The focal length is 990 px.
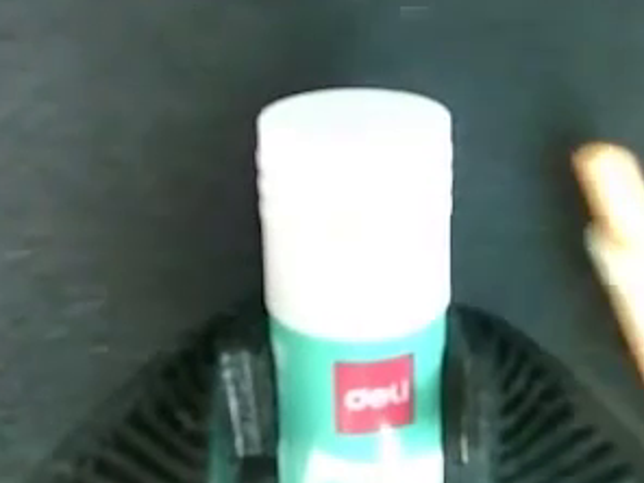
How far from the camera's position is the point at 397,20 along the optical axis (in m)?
0.125

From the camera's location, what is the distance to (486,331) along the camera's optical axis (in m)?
0.122

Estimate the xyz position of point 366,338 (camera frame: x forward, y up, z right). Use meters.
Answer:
(0.114, -0.011, 0.005)

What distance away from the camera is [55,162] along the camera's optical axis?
13.0 centimetres

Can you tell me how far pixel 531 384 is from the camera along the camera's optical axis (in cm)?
11.1

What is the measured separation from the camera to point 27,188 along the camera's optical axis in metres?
0.131

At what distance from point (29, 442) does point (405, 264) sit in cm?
6.5

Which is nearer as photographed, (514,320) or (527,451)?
(527,451)

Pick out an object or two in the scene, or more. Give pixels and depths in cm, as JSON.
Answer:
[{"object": "glue stick", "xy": [353, 225], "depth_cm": 10.9}]

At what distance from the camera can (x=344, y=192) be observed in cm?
10.8

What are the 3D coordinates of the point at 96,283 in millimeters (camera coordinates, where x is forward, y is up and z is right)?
(136, -6, -30)

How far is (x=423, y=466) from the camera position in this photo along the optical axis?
0.398 ft

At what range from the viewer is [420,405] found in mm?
119

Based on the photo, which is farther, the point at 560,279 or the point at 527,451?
the point at 560,279

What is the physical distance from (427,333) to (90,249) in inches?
1.87

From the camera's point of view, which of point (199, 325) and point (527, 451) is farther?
point (199, 325)

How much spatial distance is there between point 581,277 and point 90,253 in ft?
0.223
